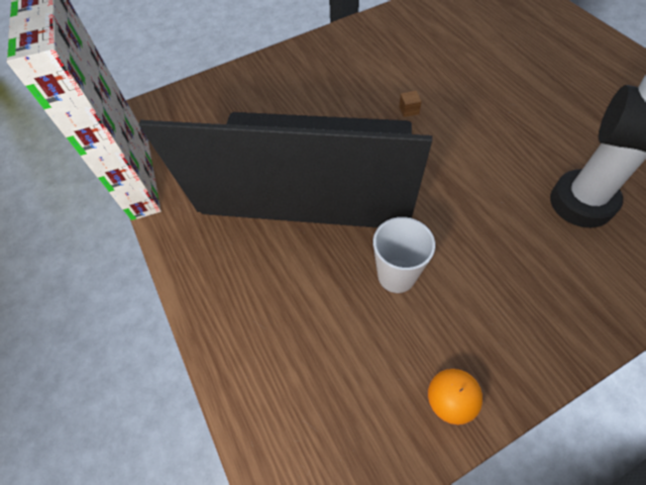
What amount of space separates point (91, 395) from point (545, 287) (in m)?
1.411

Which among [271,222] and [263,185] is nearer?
[263,185]

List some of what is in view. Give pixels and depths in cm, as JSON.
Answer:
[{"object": "cup", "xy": [402, 252], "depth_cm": 62.7}, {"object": "box", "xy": [82, 99], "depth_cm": 51.4}, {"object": "laptop", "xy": [296, 167], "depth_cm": 55.2}, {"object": "cube", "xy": [410, 103], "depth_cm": 78.0}]

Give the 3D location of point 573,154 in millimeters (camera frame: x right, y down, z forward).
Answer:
(438, -154, 739)

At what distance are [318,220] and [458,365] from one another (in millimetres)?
297

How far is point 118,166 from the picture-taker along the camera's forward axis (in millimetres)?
613

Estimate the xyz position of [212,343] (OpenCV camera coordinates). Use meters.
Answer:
(-0.156, 0.142, 0.597)

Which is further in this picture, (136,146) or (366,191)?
(136,146)

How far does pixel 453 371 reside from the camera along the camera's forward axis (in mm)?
513

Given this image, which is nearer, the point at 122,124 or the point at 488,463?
the point at 122,124

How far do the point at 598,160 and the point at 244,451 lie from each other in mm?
612

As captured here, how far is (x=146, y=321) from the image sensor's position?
152.1 cm

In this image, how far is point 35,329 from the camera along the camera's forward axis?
152.7 cm

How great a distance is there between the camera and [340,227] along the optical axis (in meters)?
0.685

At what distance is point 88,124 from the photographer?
0.544m

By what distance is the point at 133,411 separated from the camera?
1.364 metres

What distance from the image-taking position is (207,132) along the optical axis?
0.509 meters

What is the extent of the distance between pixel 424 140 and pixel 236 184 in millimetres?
275
